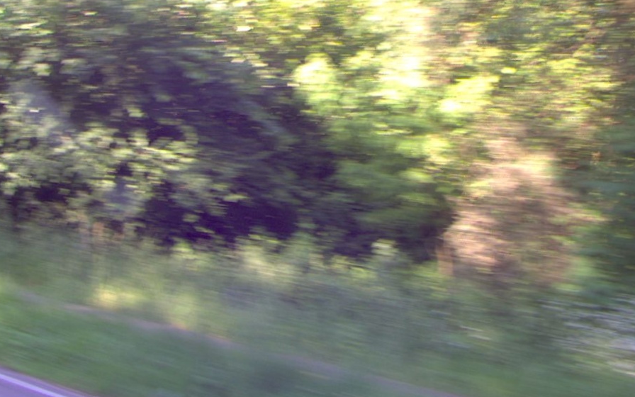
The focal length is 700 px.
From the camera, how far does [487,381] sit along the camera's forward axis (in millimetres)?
8201

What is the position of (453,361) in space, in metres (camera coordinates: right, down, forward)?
(1.58, 1.87, 8.69)

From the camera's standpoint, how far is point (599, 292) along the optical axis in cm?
934

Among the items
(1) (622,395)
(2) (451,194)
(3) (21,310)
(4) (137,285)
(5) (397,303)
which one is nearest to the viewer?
(3) (21,310)

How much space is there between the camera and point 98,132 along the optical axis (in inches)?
462

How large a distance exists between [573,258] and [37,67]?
8922 millimetres

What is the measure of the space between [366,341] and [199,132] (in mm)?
5190

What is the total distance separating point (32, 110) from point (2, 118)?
214cm

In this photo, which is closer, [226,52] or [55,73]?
[55,73]

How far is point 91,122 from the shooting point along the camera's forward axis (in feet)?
39.7

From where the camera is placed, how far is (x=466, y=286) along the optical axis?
982cm

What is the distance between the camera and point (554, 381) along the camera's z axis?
8.42 metres

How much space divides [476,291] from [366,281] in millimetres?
2137

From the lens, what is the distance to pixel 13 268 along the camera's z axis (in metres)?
11.0

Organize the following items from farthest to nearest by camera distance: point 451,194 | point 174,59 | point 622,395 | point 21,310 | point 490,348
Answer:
point 451,194, point 174,59, point 490,348, point 622,395, point 21,310

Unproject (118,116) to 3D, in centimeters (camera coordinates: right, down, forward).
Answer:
(-350, -139, 1193)

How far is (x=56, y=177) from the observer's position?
39.6 ft

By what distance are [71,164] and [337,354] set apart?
638 centimetres

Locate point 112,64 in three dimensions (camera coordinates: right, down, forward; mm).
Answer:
(-3172, -2001, 10473)

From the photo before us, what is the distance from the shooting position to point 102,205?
41.8 feet

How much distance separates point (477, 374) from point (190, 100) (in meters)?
6.88

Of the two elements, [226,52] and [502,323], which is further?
[226,52]

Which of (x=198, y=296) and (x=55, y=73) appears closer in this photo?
(x=198, y=296)
